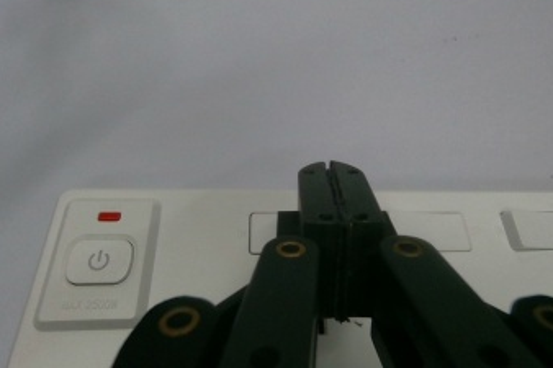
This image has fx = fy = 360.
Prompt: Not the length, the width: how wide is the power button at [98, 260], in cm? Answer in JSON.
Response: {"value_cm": 1.8}

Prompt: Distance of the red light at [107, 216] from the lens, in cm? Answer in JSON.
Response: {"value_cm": 11.0}

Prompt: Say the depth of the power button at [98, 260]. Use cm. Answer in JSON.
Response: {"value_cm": 10.3}

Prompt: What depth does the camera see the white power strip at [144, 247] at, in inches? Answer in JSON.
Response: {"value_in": 4.2}

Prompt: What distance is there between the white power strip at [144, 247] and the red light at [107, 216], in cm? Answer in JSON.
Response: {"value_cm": 1.6}

